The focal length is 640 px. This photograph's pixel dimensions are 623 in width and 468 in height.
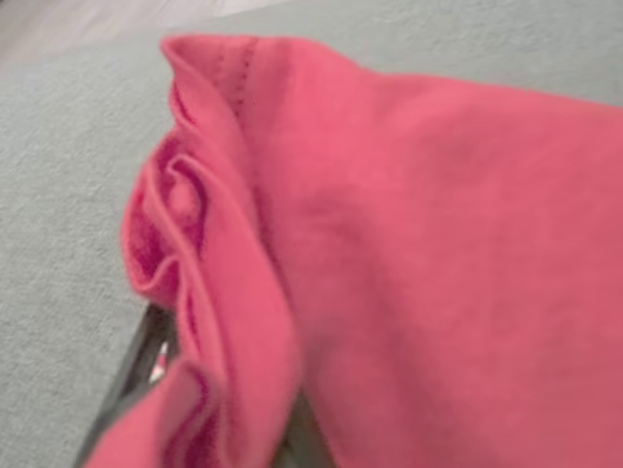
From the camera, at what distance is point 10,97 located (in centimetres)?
39.4

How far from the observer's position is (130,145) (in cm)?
26.8

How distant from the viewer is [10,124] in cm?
35.3

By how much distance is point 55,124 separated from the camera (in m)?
0.323

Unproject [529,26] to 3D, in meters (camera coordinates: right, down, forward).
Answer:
(0.072, -0.069, 0.229)

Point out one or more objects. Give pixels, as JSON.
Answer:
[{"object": "garment", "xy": [213, 355]}]

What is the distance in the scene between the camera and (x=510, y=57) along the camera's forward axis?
0.713ft

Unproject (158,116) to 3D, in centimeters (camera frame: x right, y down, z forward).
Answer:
(-6.9, -5.3, 28.0)

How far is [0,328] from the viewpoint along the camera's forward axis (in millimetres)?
213

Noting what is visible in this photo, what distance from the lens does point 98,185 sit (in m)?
0.254

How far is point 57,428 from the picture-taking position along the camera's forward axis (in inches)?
6.79
